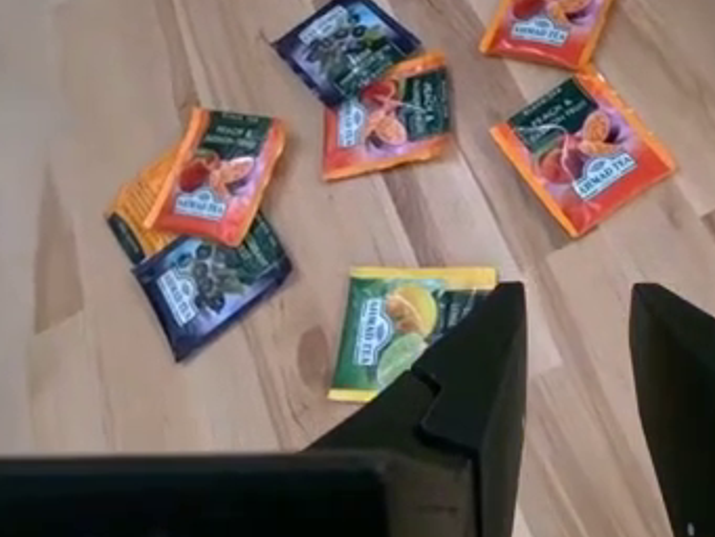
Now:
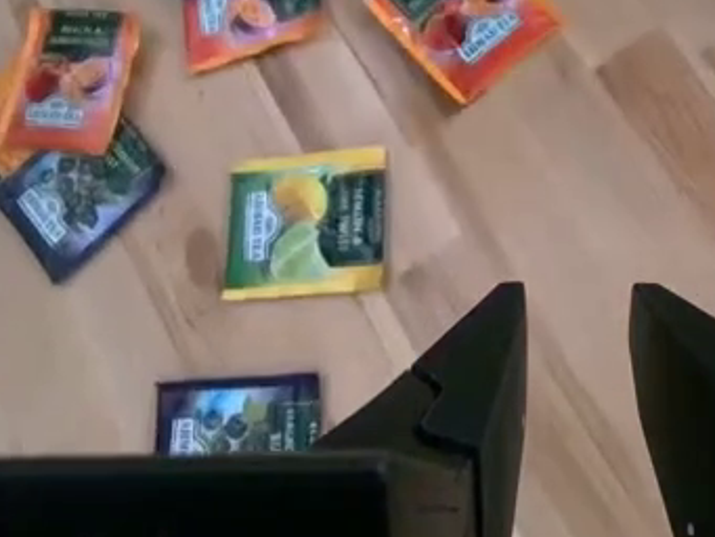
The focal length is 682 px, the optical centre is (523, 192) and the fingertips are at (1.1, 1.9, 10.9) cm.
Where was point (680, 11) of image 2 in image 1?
out of view
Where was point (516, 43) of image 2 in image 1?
[630, 183]
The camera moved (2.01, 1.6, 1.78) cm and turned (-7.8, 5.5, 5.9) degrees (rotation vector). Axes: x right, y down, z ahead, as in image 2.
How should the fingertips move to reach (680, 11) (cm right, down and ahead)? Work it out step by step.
In image 1: out of view, so can't triangulate
Estimated depth ≈ 30.9 cm
Right of the camera = (x - centre x) * depth / focal length = (680 - 523) * 30.9 / 682 = 7.1 cm
Down from the camera = (y - centre y) * depth / focal length = (11 - 192) * 30.9 / 682 = -8.2 cm
Offset = (right, down, depth) - fingertips = (7.1, -8.2, 30.9) - (1.1, 1.9, 10.9) = (6.0, -10.1, 20.0) cm
Would the fingertips close on that exact spot? no
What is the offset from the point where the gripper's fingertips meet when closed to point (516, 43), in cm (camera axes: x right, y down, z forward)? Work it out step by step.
In image 1: (630, 183)
Lens distortion: small
Without the rotation = (630, 183) rotated by (7.8, -5.5, -5.9) degrees = (558, 82)
Disparity in x = 558 - 516 = 42 px
Pixels from centre = 558 - 523 = 35 px
Depth = (focal length * move right - pixels from centre * move ahead) / disparity = (682 * 2.01 - 35 * 1.78) / 42 = (1370.82 - 62.3) / 42 = 1308.52 / 42 = 31.2 cm
Right of the camera = (x - centre x) * depth / focal length = (516 - 523) * 31.2 / 682 = -0.3 cm
Down from the camera = (y - centre y) * depth / focal length = (43 - 192) * 31.2 / 682 = -6.8 cm
Offset = (right, down, depth) - fingertips = (-0.3, -6.8, 31.2) - (1.1, 1.9, 10.9) = (-1.4, -8.7, 20.3) cm
Would the fingertips close on that exact spot? no
